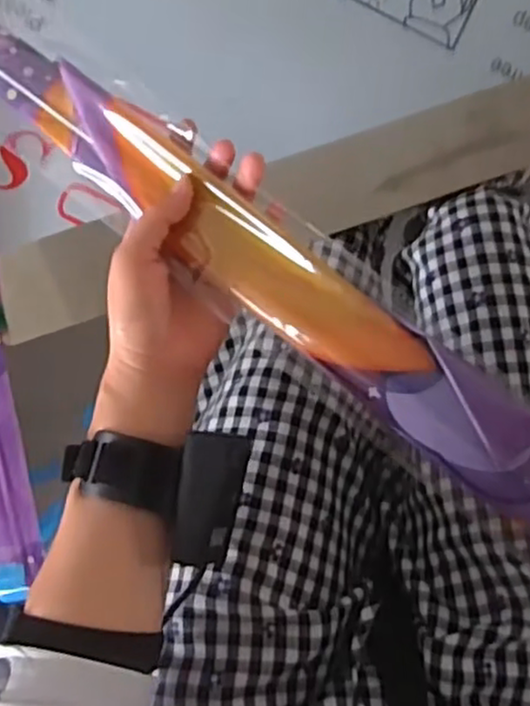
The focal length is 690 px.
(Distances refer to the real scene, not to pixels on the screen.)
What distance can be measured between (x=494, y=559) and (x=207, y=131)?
0.39 metres

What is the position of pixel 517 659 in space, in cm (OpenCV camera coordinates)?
(15.5, 18.7, 41.6)

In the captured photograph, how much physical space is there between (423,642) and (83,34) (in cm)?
47.0

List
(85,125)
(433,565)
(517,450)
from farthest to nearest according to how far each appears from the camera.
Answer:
(433,565) → (85,125) → (517,450)

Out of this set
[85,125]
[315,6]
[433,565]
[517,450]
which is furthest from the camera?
[315,6]

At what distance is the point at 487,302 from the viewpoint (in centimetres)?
46.1

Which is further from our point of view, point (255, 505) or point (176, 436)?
point (255, 505)

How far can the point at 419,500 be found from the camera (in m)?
0.48

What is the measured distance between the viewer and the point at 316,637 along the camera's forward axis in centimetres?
41.8

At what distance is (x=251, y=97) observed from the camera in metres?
0.55

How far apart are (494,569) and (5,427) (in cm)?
33.9

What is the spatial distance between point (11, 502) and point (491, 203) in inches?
15.68

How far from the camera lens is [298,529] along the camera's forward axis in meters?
0.45

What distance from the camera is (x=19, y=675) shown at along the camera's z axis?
33.6 cm

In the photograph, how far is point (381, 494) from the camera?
517mm

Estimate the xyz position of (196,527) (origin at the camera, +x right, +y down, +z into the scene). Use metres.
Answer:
(-0.036, 0.092, 0.369)

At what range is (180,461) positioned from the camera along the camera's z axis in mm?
381

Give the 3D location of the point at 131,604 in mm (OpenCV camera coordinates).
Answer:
(-69, 132, 369)

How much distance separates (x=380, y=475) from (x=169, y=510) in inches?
8.06

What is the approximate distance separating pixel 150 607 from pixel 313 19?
1.391 ft

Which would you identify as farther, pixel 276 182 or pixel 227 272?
pixel 276 182

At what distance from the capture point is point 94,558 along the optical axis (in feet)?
1.20
